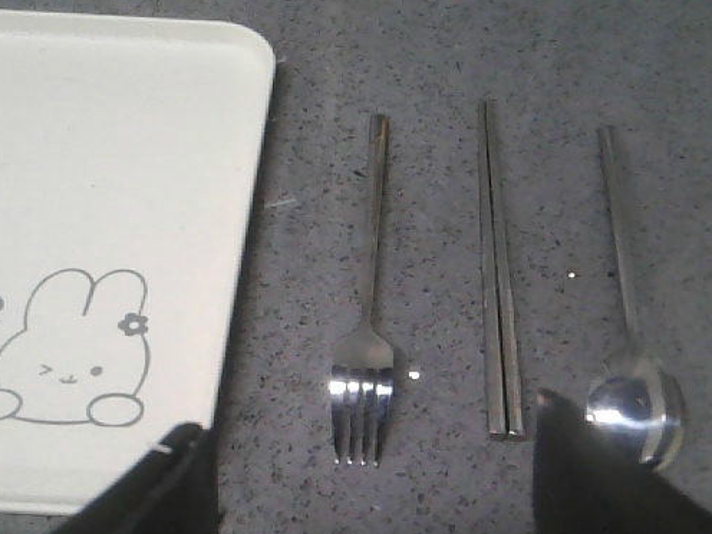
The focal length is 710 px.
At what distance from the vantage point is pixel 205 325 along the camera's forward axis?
0.292 meters

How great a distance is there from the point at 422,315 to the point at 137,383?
0.387ft

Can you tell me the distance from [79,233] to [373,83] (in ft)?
0.558

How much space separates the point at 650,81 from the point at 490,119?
9.7 centimetres

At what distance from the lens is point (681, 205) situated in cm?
33.5

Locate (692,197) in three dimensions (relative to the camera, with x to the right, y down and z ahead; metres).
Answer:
(0.161, -0.033, 0.338)

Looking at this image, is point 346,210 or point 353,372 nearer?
point 353,372

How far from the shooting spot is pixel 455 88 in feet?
1.256

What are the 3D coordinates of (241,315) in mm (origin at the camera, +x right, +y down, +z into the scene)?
(-48, 20, 297)

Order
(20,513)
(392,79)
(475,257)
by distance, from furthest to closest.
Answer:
(392,79)
(475,257)
(20,513)

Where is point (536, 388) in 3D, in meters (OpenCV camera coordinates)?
(0.071, 0.048, 0.279)

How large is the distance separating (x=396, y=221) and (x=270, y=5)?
179 millimetres

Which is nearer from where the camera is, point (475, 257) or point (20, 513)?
point (20, 513)

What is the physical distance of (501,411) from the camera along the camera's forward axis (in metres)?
0.270

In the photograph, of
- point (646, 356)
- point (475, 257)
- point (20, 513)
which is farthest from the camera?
point (475, 257)

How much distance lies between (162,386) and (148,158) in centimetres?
12.5

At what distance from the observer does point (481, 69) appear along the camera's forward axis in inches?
15.44

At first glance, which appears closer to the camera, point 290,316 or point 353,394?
point 353,394

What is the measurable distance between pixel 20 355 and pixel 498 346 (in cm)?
19.1

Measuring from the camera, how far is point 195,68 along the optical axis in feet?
1.269

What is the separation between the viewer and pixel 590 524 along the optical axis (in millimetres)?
91

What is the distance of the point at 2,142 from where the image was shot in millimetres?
352

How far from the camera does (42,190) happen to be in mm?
335
